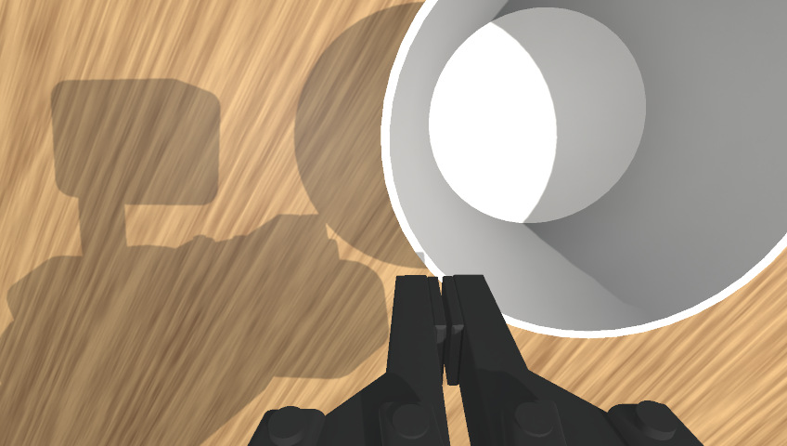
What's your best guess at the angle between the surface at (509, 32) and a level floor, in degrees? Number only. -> 0
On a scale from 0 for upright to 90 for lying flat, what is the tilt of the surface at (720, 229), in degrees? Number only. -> 3
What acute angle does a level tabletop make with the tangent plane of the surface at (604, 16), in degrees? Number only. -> 84
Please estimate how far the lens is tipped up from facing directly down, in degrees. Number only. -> 18
